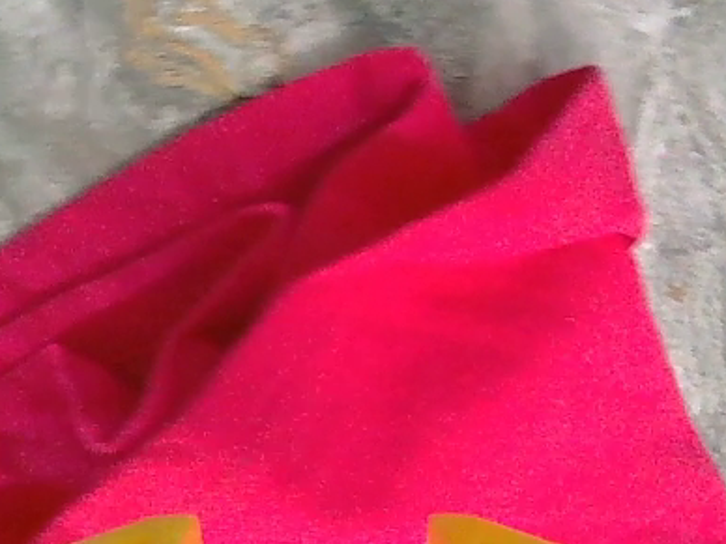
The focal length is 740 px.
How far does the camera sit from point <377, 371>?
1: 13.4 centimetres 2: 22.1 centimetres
1
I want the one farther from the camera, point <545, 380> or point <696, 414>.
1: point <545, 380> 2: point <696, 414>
2
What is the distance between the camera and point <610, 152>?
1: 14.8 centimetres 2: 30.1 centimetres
1
